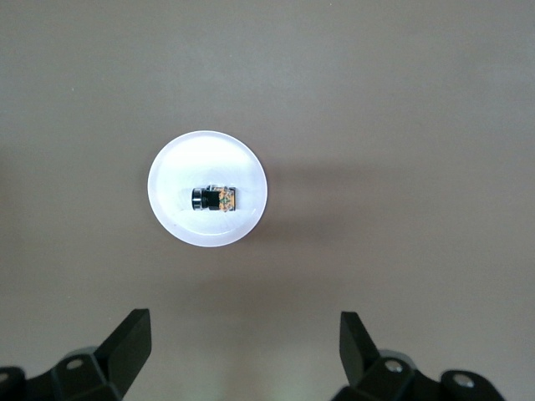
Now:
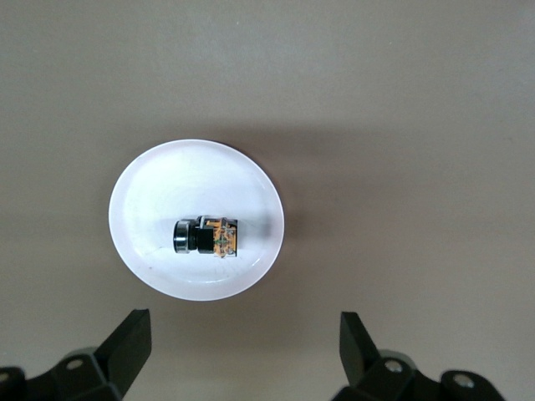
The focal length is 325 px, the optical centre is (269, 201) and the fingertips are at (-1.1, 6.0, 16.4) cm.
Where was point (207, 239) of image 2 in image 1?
[214, 198]
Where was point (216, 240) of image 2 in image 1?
[221, 199]
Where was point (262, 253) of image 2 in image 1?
[253, 211]
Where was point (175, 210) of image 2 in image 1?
[192, 182]
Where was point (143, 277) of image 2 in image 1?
[170, 231]
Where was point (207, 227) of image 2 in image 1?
[215, 190]
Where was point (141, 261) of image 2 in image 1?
[169, 219]
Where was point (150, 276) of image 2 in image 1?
[175, 230]
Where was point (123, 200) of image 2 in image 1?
[157, 176]
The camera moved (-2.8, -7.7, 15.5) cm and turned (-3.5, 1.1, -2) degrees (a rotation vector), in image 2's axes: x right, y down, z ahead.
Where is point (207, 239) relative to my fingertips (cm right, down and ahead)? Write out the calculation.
Same point in image 1: (214, 198)
Lens distortion: small
Without the rotation = (214, 198) rotated by (3.5, -1.1, 2) degrees = (208, 176)
Shift in y = 176 - 239 = -63 px
Pixels from centre = 176 - 201 = -25 px
Depth = (focal length × move down - pixels from centre × move ahead) / shift = (325 × (-7.7) - (-25) × 15.5) / (-63) = (-2502.5 - (-387.5)) / (-63) = -2115 / (-63) = 33.6 cm
Right of the camera ≈ -6.5 cm
Down from the camera ≈ 3.8 cm
From the fingertips = (right, down, depth) - fingertips = (-6.5, 3.8, 33.6) - (-1.1, 6.0, 16.4) = (-5.4, -2.2, 17.2) cm
Between the fingers? no
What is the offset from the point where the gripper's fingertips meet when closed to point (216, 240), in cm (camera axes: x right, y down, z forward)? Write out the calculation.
Same point in image 1: (221, 199)
Lens distortion: small
Without the rotation = (221, 199) rotated by (3.5, -1.1, 2) degrees = (215, 177)
Shift in y = 177 - 240 = -63 px
Pixels from centre = 177 - 201 = -24 px
Depth = (focal length × move down - pixels from centre × move ahead) / shift = (325 × (-7.7) - (-24) × 15.5) / (-63) = (-2502.5 - (-372)) / (-63) = -2130.5 / (-63) = 33.8 cm
Right of the camera = (x - centre x) × depth / focal length = (216 - 269) × 33.8 / 325 = -5.5 cm
Down from the camera = (y - centre y) × depth / focal length = (240 - 201) × 33.8 / 325 = 4.1 cm
From the fingertips = (right, down, depth) - fingertips = (-5.5, 4.1, 33.8) - (-1.1, 6.0, 16.4) = (-4.4, -1.9, 17.4) cm
Between the fingers? no
